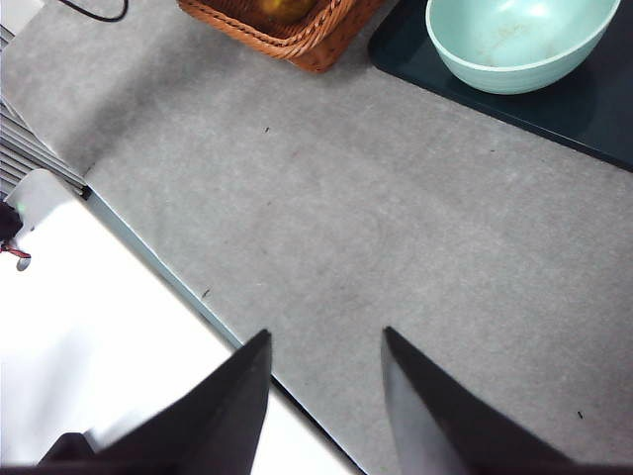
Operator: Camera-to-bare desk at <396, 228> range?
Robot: 13.0 in
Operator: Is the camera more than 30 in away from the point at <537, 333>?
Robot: No
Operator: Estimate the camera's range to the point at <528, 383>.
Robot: 10.4 in
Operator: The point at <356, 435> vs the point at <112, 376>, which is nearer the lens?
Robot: The point at <356, 435>
